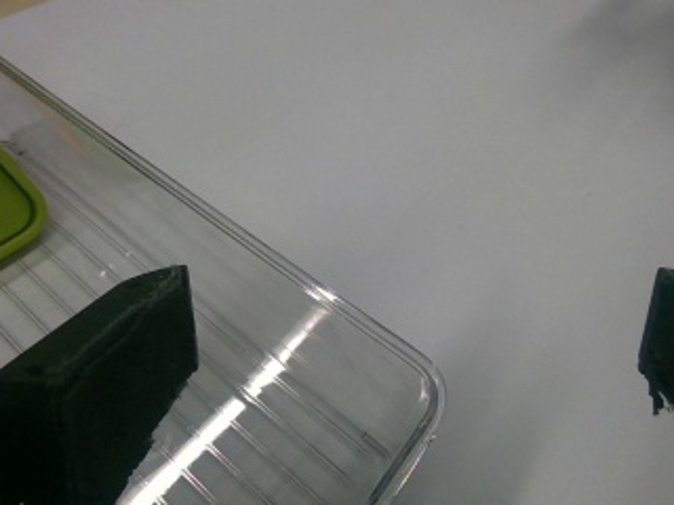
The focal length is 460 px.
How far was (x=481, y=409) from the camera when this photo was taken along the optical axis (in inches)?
6.47

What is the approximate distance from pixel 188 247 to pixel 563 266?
0.553ft

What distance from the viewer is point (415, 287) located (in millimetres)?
194

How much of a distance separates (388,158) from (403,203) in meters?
0.031

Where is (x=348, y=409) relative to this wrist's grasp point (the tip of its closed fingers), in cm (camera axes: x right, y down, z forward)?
(-1.5, 4.9, 5.4)

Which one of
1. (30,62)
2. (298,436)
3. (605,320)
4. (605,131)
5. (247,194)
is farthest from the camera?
(30,62)

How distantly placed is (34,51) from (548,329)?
335 mm

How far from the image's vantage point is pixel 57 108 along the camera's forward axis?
265 mm

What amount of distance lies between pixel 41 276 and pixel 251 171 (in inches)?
3.98

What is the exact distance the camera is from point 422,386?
16.9cm

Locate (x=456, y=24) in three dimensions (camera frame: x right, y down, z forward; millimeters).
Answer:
(85, -163, 318)

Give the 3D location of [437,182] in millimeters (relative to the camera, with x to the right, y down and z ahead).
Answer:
(51, -36, 230)

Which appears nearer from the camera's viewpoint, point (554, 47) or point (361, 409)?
point (361, 409)

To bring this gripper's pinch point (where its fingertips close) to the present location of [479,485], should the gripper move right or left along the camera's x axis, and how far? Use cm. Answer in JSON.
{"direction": "right", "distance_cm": 2.8}

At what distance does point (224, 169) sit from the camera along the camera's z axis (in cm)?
23.7

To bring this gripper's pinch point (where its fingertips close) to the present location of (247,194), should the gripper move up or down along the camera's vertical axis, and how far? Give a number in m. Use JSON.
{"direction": "up", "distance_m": 0.036}

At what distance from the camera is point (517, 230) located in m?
0.211

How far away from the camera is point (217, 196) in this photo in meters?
0.226

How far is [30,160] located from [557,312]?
0.261 m

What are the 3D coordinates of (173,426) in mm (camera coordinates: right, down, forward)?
(-56, 60, 163)

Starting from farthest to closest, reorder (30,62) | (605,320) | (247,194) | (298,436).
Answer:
(30,62)
(247,194)
(605,320)
(298,436)

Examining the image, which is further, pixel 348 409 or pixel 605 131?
pixel 605 131

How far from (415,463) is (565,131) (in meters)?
0.203

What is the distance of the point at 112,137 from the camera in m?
0.250

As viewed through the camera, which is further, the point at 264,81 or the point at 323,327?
the point at 264,81

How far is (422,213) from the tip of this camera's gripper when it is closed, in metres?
0.111

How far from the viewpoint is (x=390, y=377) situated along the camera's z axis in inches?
6.77
